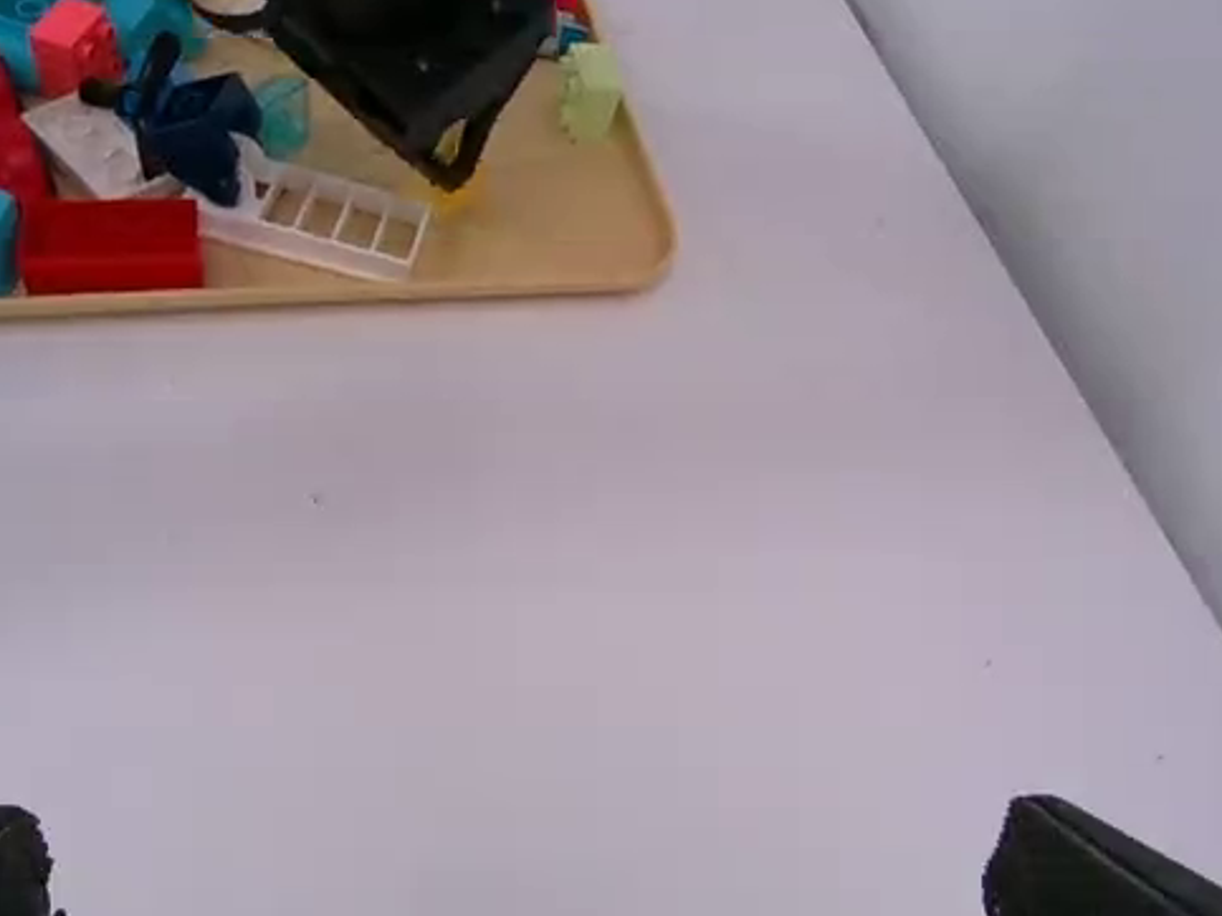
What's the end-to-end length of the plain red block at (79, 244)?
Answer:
6.3 centimeters
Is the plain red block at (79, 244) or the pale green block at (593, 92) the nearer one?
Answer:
the plain red block
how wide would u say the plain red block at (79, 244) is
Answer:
3.5 centimeters
